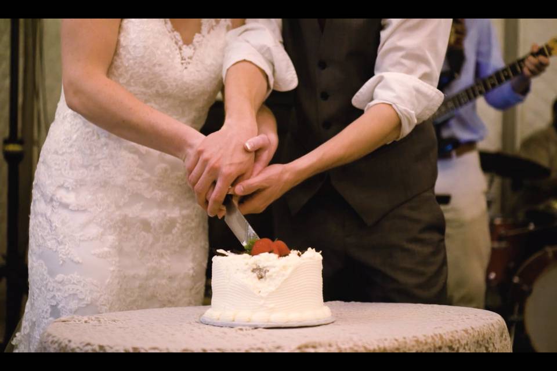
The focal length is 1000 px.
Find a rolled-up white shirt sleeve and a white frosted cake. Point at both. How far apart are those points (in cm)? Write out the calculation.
Rolled-up white shirt sleeve: at (408, 69), depth ≈ 199.0 cm
White frosted cake: at (268, 288), depth ≈ 159.5 cm
Offset across the image ≈ 47.9 cm
Depth offset = 199.0 - 159.5 = 39.5 cm
Straight-line distance = √(offset across the image² + depth offset²) = √(47.9² + 39.5²) = 62.1 cm
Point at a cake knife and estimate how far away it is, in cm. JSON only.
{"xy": [238, 223], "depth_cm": 185.0}
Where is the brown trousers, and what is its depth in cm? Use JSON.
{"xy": [372, 248], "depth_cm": 204.8}
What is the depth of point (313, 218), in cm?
210.6
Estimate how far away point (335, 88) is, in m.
2.072
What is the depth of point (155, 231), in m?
2.079
